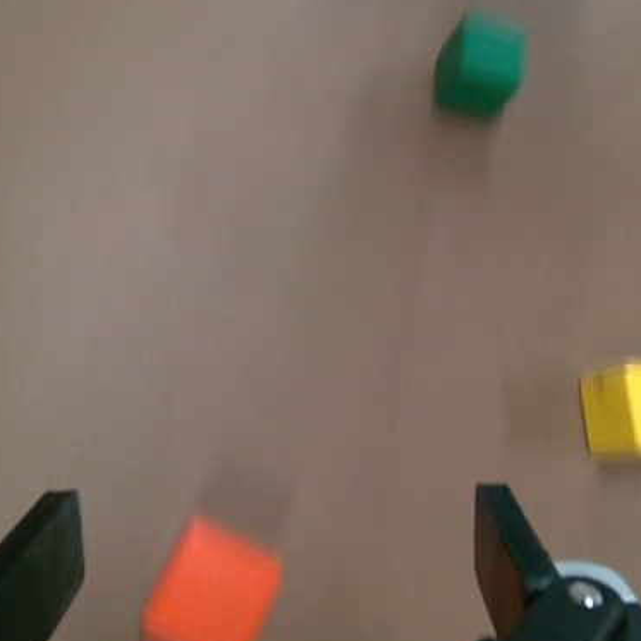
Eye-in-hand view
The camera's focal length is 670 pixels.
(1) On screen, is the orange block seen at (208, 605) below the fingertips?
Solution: Yes.
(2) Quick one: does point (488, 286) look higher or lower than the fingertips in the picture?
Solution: Higher.
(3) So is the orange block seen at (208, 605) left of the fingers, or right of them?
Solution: Left.
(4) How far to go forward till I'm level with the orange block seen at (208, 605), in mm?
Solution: Approximately 133 mm.
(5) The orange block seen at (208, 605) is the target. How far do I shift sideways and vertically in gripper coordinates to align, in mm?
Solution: Left by 43 mm, down by 116 mm.
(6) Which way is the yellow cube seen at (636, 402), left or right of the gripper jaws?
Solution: Right.
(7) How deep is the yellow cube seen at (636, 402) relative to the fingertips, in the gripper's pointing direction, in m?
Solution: Approximately 0.241 m.
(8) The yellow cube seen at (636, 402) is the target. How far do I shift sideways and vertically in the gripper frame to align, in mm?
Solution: Right by 203 mm, down by 54 mm.
